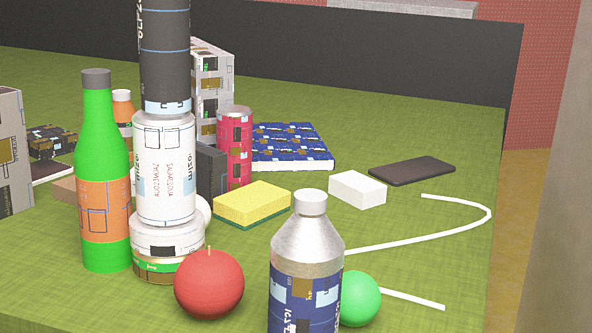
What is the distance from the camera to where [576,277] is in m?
0.875

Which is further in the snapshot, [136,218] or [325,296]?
[136,218]

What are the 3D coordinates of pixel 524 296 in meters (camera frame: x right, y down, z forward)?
(0.575, 0.328, 1.556)

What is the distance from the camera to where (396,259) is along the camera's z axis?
0.780m

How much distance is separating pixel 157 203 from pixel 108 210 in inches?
2.63

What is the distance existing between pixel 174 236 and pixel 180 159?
0.087m

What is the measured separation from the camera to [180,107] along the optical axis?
0.647 metres

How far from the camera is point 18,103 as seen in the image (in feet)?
2.675

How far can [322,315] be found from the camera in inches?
22.18

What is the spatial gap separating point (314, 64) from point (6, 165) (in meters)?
0.946

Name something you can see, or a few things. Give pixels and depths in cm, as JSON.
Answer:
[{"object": "box", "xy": [357, 189], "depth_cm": 91.1}, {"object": "book", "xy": [289, 148], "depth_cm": 109.9}, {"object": "can", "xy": [236, 143], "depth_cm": 89.5}]

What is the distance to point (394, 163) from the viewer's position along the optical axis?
3.552 ft

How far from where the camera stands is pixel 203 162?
0.874m

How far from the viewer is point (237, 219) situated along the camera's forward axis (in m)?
0.834

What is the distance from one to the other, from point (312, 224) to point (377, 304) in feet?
0.445

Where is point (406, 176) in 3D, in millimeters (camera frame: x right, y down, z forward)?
(183, 17, 1026)

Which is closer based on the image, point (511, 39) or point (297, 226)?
point (297, 226)
